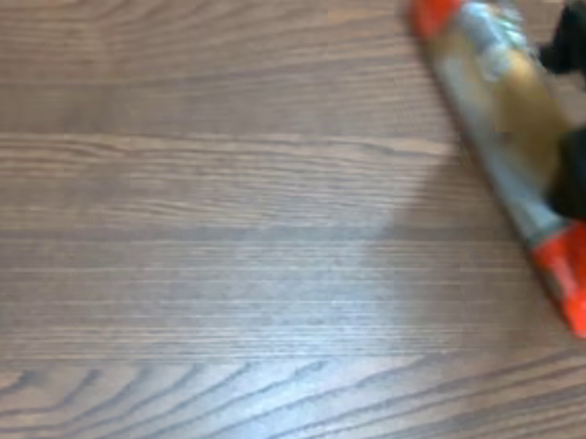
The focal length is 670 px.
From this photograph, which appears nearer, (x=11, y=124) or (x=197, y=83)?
(x=11, y=124)

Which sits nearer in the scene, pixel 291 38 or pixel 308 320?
pixel 308 320

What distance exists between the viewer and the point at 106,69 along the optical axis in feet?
1.626

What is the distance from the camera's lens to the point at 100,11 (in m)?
0.512

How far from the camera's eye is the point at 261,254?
1.516 ft

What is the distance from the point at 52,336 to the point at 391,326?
0.216 metres

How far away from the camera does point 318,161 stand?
49.2 cm

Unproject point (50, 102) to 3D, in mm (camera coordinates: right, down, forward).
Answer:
(-171, -84, 480)

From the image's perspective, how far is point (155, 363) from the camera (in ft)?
1.408

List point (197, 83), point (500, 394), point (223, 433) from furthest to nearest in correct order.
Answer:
point (197, 83) → point (500, 394) → point (223, 433)

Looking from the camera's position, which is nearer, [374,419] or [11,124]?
[374,419]

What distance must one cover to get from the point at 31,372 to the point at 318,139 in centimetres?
24.6

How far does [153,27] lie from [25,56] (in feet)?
0.310

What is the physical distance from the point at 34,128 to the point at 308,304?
225 mm

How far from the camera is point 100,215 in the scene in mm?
457

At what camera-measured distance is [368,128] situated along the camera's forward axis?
0.507 metres

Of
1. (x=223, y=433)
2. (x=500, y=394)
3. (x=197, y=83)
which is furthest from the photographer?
(x=197, y=83)

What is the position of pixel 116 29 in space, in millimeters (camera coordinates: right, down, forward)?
(-133, -144, 508)

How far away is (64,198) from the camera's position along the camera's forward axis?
0.458 m

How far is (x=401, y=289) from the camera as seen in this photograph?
0.466 meters

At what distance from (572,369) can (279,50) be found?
1.046ft

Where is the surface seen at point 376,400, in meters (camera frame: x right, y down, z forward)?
(0.055, 0.117, 0.439)

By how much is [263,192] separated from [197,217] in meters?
0.049
